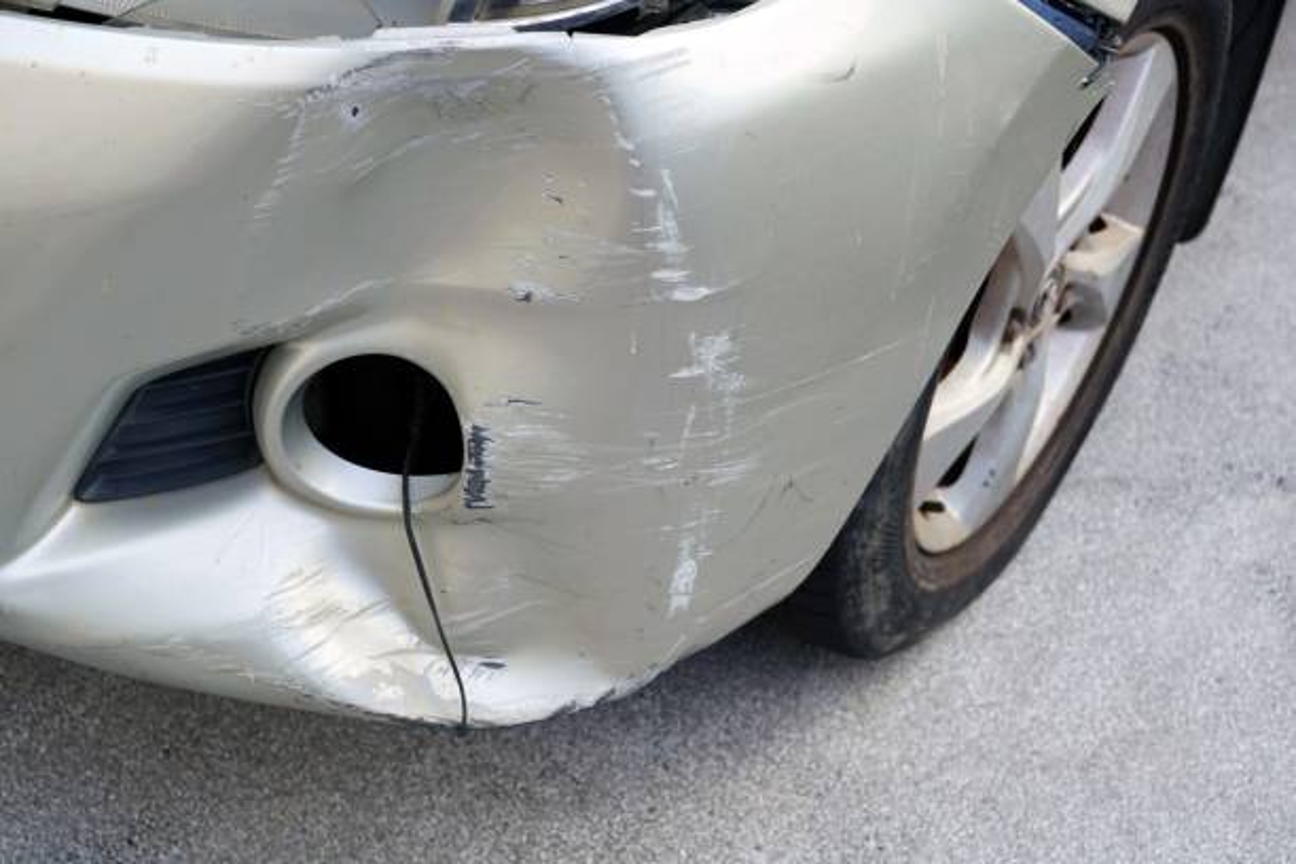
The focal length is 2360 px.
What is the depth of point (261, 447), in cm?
139.5
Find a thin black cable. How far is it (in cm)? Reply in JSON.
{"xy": [414, 541], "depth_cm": 142.5}
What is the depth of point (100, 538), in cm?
138.9
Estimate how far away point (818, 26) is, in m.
1.336
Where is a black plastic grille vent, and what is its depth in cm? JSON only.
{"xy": [178, 433], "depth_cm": 138.3}
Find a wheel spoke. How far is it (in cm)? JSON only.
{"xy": [1114, 138], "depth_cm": 189.3}
